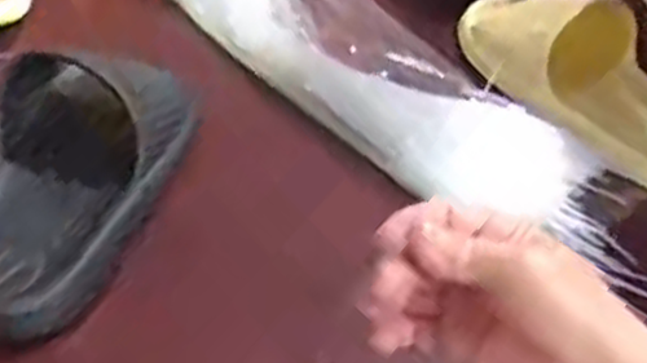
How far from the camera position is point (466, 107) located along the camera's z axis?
679 mm

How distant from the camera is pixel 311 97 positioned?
71.8 centimetres

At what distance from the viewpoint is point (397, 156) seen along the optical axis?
0.674 m

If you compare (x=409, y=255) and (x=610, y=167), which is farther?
(x=610, y=167)

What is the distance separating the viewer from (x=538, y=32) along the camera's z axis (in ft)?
2.375

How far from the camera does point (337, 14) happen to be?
812 mm

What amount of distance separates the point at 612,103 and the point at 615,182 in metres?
0.108

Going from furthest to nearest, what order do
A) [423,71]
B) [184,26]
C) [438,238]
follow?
[184,26] > [423,71] > [438,238]

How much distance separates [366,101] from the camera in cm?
69.9

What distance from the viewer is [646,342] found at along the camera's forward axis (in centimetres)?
42.5

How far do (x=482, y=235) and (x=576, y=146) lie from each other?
0.880 feet

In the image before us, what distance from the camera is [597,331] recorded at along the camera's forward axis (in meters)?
0.419

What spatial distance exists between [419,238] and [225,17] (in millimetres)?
417

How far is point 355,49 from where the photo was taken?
0.791 metres

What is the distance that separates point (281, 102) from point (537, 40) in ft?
0.644

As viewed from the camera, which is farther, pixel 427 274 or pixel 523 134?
pixel 523 134

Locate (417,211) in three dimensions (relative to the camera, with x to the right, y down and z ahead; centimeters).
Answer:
(4.1, 1.3, 44.0)

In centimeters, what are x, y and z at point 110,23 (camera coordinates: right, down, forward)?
(-18.7, -13.9, 89.3)

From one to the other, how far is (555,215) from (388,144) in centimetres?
12.1

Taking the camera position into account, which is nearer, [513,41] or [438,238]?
[438,238]

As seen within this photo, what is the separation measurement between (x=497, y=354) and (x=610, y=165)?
10.79 inches

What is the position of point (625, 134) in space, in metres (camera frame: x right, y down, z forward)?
(0.236, -0.036, 0.778)

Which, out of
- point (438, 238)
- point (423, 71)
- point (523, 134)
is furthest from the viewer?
point (423, 71)
